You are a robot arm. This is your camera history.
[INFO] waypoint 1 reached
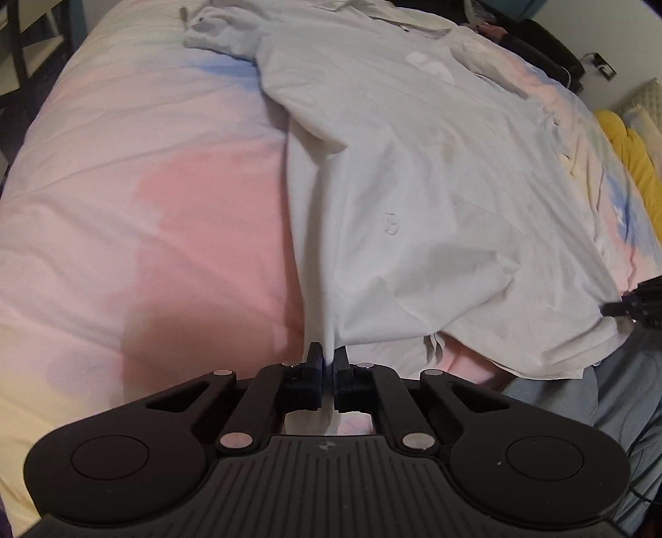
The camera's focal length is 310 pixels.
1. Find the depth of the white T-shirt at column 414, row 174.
Roughly 27.2 cm.
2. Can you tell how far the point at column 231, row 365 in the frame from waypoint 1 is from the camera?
Roughly 17.5 cm.
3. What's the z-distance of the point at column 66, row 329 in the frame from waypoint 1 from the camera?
Roughly 14.6 cm.
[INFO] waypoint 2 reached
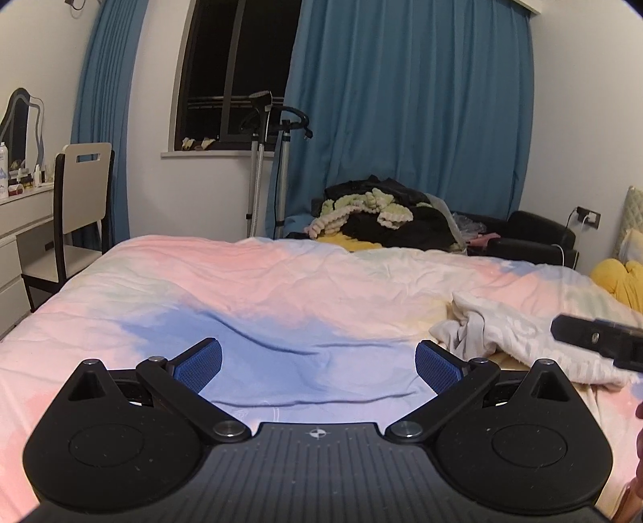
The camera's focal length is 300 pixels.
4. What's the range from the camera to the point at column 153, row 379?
Roughly 7.8 cm.
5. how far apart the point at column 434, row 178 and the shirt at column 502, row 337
Roughly 156.3 cm.
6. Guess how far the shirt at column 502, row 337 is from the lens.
Roughly 34.6 cm.
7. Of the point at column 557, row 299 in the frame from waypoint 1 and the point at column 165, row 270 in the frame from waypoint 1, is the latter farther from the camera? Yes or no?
No.
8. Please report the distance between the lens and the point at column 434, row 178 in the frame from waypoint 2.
Roughly 169.0 cm.
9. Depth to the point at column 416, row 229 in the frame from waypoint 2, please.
Roughly 128.7 cm.
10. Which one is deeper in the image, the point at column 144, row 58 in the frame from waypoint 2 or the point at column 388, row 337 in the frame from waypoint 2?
The point at column 144, row 58 in the frame from waypoint 2.
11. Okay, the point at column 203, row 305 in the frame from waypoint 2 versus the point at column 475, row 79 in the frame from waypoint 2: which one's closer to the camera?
The point at column 203, row 305 in the frame from waypoint 2.
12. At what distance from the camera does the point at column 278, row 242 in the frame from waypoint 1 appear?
Roughly 21.2 cm.
